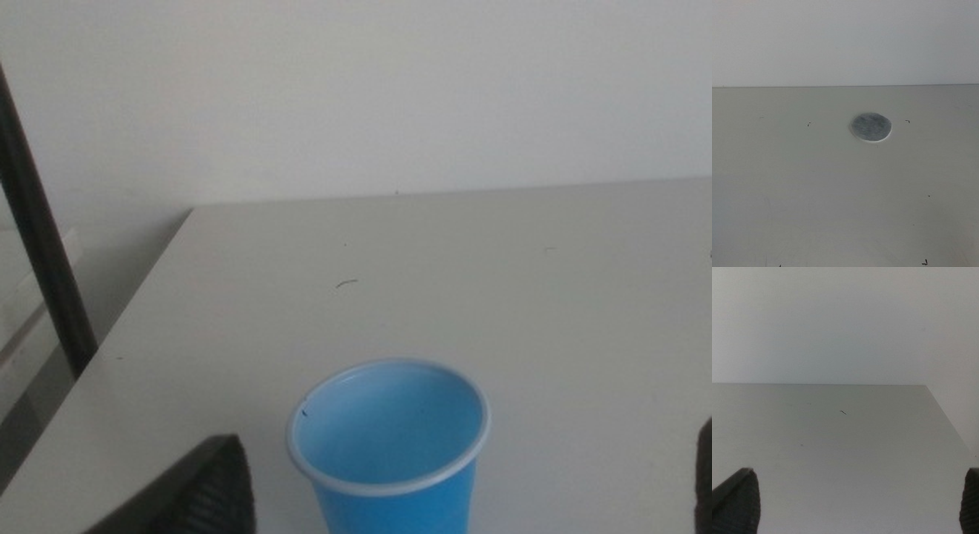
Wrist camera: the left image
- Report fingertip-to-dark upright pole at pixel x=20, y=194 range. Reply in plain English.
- The separation between the fingertips and the dark upright pole at pixel x=20, y=194 measures 381 mm.
